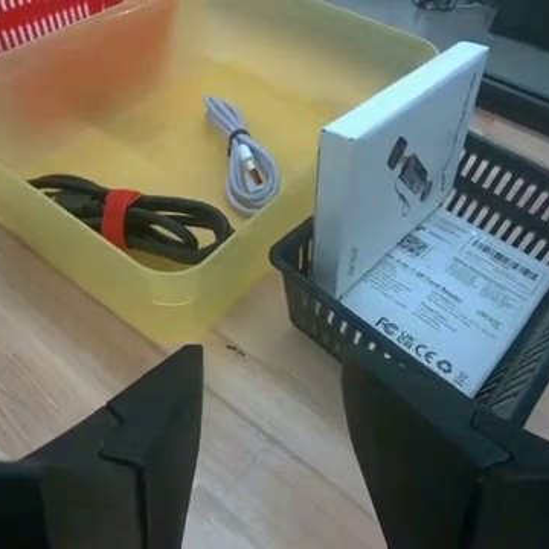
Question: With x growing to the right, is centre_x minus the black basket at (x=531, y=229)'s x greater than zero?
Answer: no

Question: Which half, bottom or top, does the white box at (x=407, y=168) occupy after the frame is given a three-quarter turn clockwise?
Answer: top

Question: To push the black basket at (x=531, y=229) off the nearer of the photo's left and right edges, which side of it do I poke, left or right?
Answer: left

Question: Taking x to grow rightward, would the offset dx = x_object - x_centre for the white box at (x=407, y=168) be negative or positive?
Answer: positive

